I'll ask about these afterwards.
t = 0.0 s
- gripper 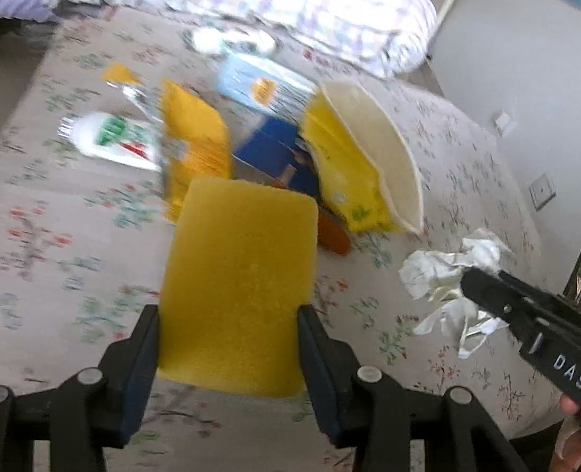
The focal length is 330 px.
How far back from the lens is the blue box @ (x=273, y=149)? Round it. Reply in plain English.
The blue box @ (x=273, y=149) sits about 10 in away.

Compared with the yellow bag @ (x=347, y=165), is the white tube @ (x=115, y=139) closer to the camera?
yes

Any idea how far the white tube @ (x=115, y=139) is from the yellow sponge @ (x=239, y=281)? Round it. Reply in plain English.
Roughly 6 in in a straight line.

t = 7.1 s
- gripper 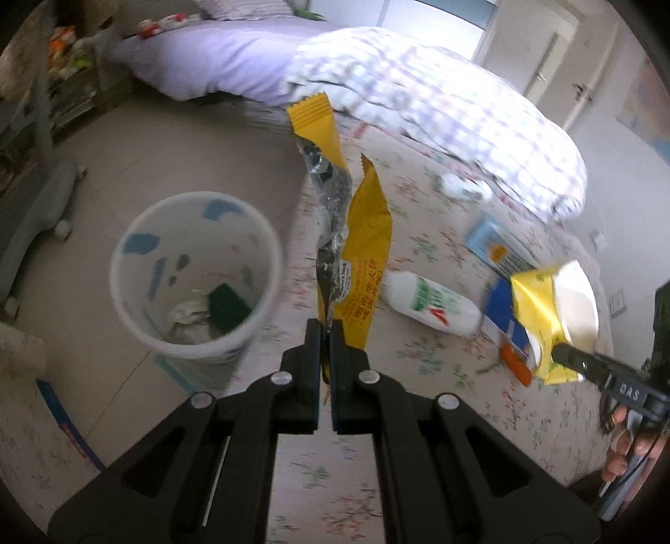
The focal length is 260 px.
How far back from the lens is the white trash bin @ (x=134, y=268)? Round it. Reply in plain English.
It's roughly 9 in from the lens.

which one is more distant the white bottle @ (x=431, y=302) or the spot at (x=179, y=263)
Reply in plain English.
It's the spot at (x=179, y=263).

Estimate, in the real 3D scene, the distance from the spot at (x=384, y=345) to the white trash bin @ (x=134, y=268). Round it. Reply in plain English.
I get 11 in.

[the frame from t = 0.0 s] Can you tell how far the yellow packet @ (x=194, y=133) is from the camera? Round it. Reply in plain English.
It's about 9 in away.

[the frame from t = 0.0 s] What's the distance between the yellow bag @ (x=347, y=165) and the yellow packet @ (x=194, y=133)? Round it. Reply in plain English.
Roughly 5 in.

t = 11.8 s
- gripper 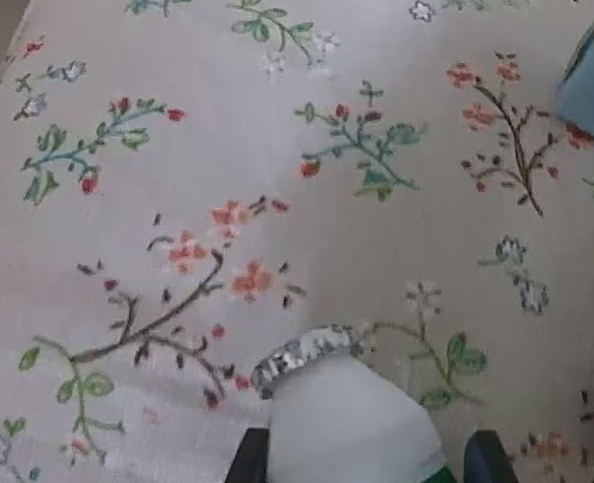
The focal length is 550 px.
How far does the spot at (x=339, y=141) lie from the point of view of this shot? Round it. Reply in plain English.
The depth is 6 in.

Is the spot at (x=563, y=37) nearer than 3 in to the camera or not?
no

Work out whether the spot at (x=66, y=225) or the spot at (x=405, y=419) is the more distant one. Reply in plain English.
It's the spot at (x=66, y=225).

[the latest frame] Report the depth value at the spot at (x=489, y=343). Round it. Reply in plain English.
5 in from the camera.

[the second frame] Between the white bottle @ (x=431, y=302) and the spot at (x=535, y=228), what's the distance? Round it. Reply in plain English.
Around 15 in.

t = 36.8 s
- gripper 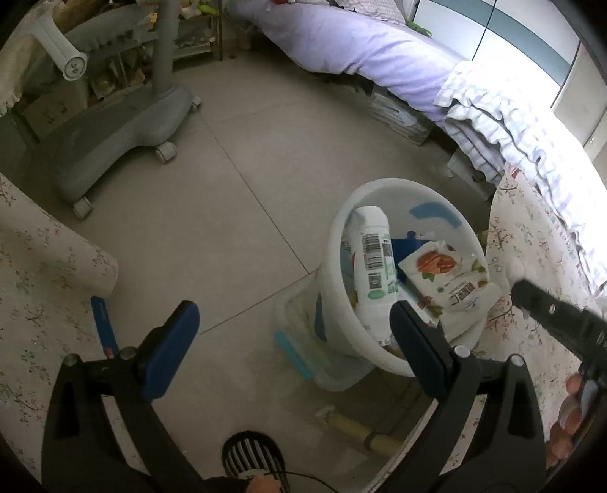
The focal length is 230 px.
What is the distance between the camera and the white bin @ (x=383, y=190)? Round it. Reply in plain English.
Depth: 8 in.

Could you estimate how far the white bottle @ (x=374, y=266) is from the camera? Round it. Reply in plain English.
Somewhere near 7 in.

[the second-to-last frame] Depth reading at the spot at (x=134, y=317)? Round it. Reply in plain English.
5 in.

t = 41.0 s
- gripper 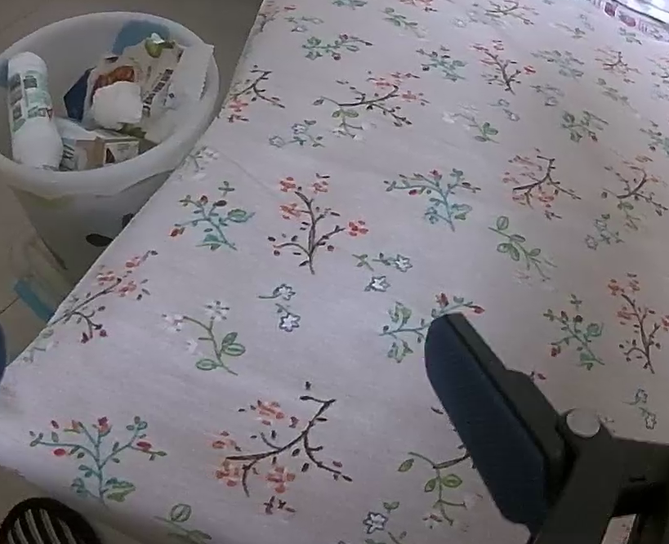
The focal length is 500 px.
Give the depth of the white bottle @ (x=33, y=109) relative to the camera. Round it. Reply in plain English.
I'd estimate 11 in.

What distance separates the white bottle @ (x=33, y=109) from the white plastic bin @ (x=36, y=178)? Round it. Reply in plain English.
~3 in

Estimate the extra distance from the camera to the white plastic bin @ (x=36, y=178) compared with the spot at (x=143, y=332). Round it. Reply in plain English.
By about 2 in.

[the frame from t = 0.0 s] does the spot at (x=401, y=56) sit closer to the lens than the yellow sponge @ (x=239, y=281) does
no

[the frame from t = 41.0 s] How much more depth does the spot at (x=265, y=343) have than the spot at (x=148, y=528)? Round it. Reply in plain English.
Close to 2 in.

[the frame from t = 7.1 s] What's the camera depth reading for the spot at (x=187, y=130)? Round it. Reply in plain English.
Somewhere near 32 in.

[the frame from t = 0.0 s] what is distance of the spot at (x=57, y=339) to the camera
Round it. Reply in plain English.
About 5 in.

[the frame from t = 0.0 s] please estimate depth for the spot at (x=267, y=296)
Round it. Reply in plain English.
About 5 in from the camera.

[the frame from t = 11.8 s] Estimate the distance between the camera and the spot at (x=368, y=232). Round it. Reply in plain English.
6 in.

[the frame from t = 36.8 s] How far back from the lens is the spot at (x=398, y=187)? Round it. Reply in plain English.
About 8 in.

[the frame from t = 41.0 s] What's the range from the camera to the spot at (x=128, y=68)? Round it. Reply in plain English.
The camera is 12 in from the spot at (x=128, y=68).

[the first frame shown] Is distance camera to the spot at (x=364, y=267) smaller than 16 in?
yes

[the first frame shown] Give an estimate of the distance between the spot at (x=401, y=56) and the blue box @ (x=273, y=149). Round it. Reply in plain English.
I get 13 in.

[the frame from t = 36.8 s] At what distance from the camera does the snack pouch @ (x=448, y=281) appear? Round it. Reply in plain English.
It's roughly 7 in from the lens.

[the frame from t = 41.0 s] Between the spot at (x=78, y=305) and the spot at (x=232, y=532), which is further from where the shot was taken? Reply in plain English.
The spot at (x=78, y=305) lies farther out.

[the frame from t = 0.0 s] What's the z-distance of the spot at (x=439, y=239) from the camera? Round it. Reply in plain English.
The camera is 13 in from the spot at (x=439, y=239).

